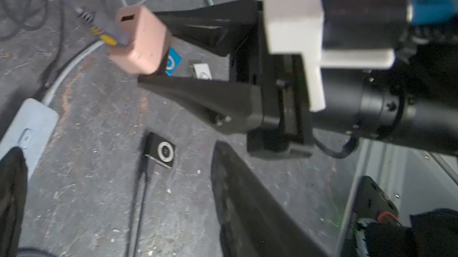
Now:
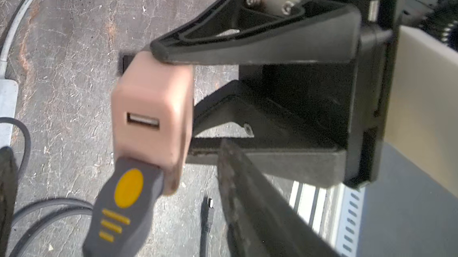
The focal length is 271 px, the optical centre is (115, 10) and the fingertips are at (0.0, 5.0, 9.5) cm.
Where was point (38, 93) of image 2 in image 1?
[67, 136]
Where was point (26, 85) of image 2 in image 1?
[59, 124]
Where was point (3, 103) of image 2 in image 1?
[41, 127]
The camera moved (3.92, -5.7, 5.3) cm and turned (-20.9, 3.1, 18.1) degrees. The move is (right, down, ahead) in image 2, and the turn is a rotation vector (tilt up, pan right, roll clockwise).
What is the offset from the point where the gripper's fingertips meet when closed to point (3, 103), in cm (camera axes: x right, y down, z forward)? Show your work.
Match in image 1: (41, 127)
Lens distortion: small
Corrected for the turn = (41, 127) rotated by (20.9, -3.1, -18.1) degrees = (55, 41)
Disparity in y = 41 - 103 = -62 px
Pixels from centre = 41 - 10 = 31 px
Depth = (focal length * move down - pixels from centre * move ahead) / disparity = (271 * (-5.7) - 31 * 5.3) / (-62) = (-1544.7 - 164.3) / (-62) = -1709 / (-62) = 27.6 cm
Right of the camera ~ -11.5 cm
Down from the camera ~ 8.9 cm
From the fingertips = (right, down, depth) - fingertips = (-11.5, 8.9, 27.6) - (0.0, 5.0, 9.5) = (-11.5, 3.9, 18.1) cm
Would the fingertips close on that exact spot? no
